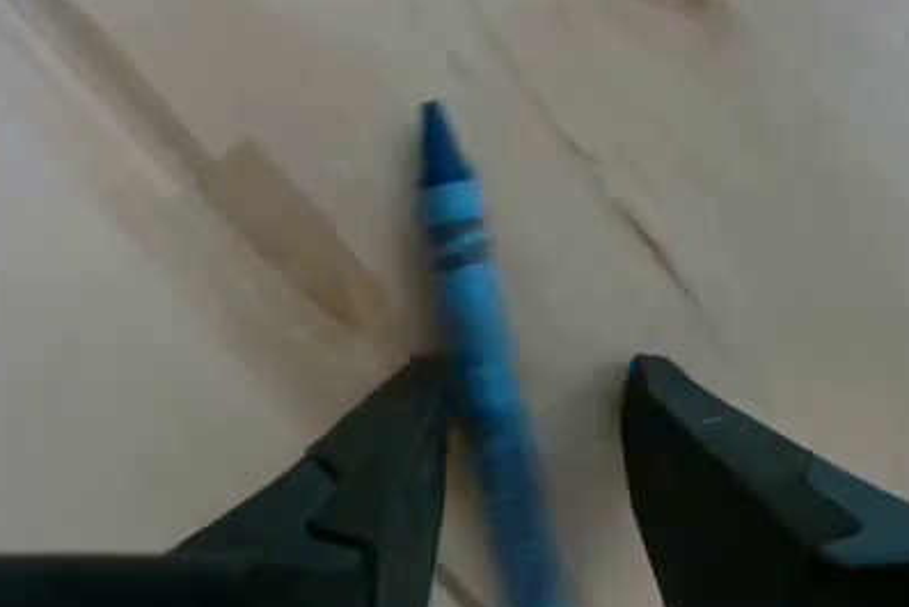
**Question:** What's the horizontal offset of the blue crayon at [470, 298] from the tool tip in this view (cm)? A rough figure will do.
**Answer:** 1 centimetre left

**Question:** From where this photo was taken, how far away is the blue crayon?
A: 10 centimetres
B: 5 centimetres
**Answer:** A

